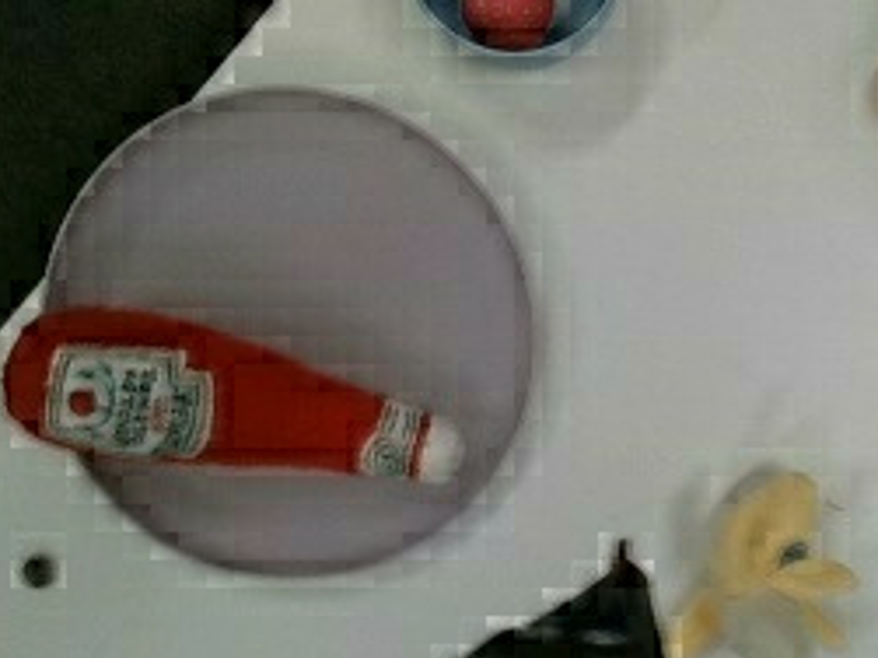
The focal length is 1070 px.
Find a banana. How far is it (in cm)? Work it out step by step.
Pixel: (771, 568)
Endpoints: (745, 655), (817, 480)
Size in the image = sqrt((817 - 745)**2 + (655 - 480)**2) = 189 px
Physical size ~ 10.1 cm
Distance from the camera = focal length * physical size / size in the image = 1070 * 10.1 / 189 = 57.2 cm
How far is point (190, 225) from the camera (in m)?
0.573
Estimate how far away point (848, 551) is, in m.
0.575
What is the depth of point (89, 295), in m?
0.566
